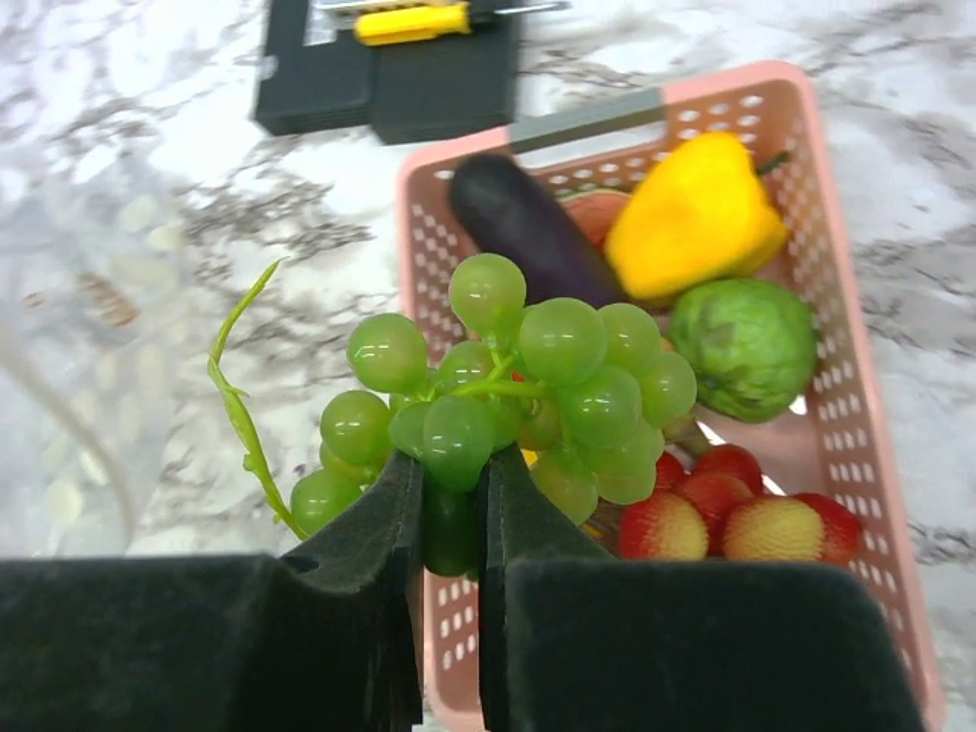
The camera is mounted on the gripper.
Query: Reading the photo right to left like a line of Arabic text, do you come to the green lumpy fruit at (743, 331) before or after the photo's centre?
Result: Before.
Query: In a left-to-right scan of the image, is the yellow pepper at (699, 221) met before or after the midpoint?
Result: After.
Query: Which image half, left or right, should the arm drop a lid in so it is on the other side from the part of the basket at (828, 449)?
Result: Left.
